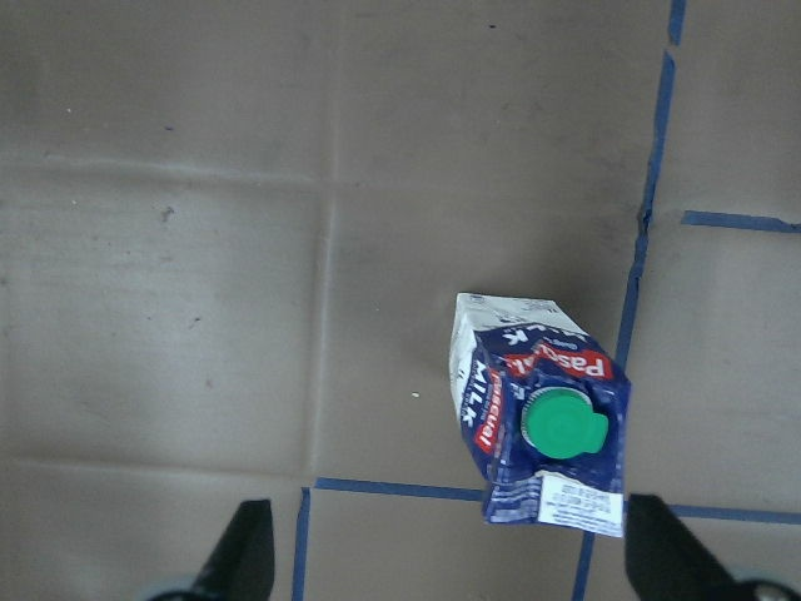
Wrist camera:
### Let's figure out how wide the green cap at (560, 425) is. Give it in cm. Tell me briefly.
The real-world width of the green cap at (560, 425) is close to 3.8 cm.

